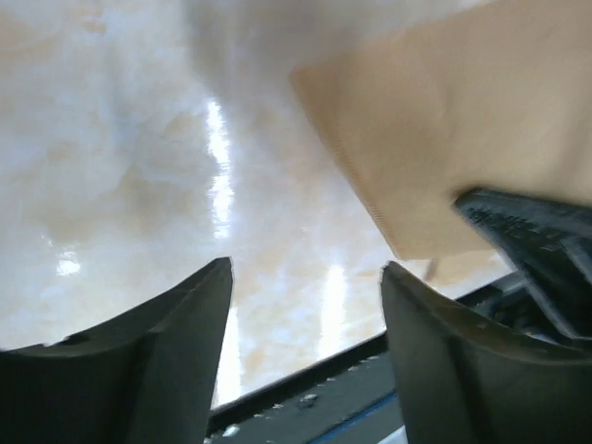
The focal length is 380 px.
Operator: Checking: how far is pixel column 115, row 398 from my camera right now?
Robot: 6.2 centimeters.
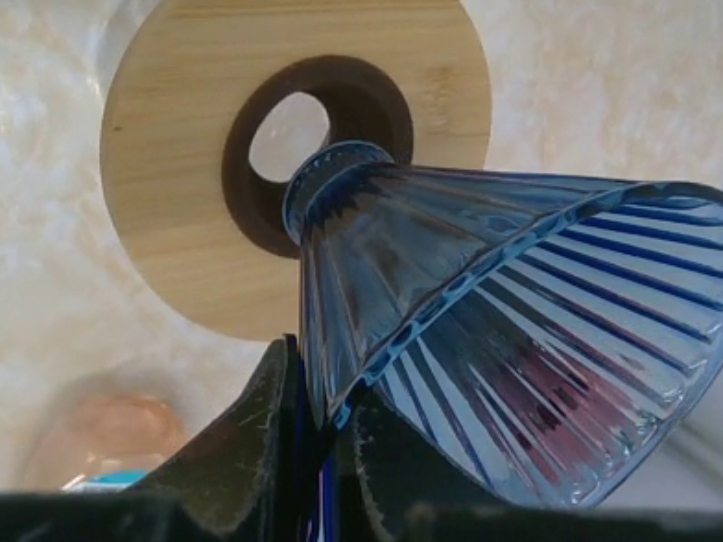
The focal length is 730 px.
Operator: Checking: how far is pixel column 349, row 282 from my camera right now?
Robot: 12.6 centimeters.
